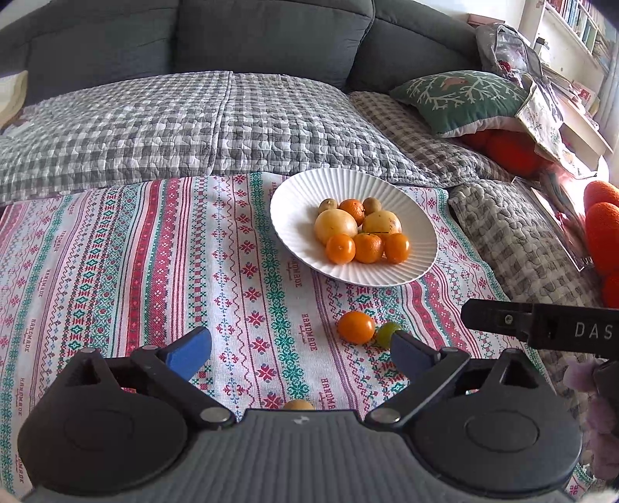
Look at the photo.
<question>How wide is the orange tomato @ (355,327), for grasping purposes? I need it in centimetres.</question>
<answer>Around 3.6 cm.</answer>
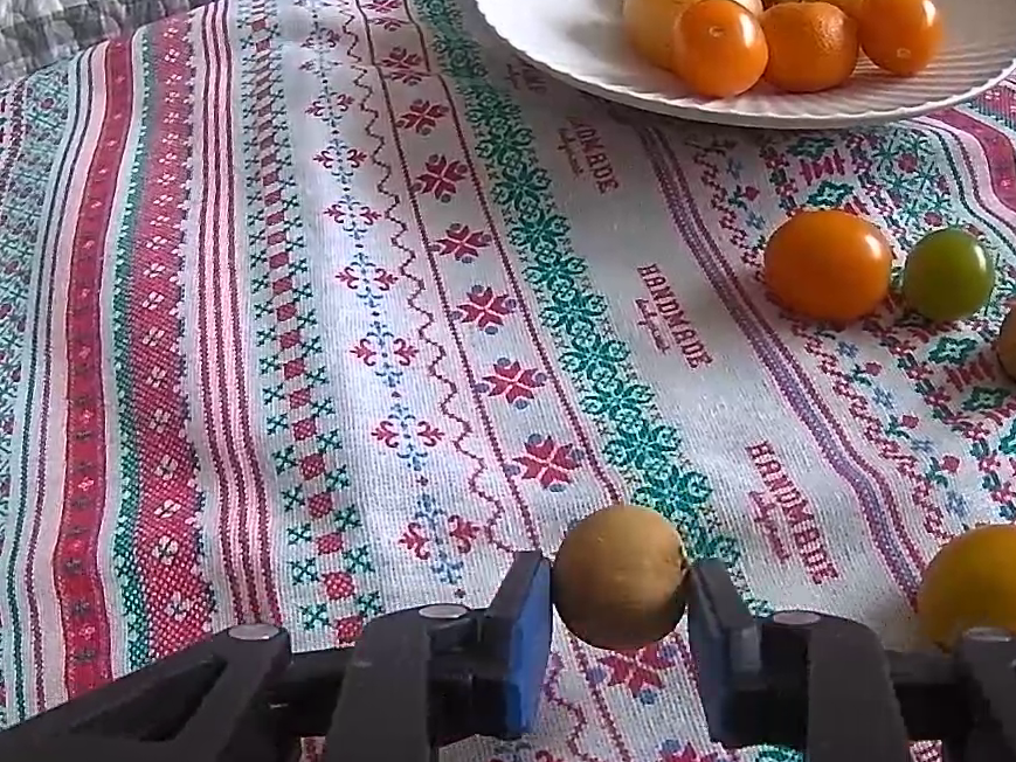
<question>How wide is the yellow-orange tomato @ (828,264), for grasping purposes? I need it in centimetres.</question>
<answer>Around 3.6 cm.</answer>
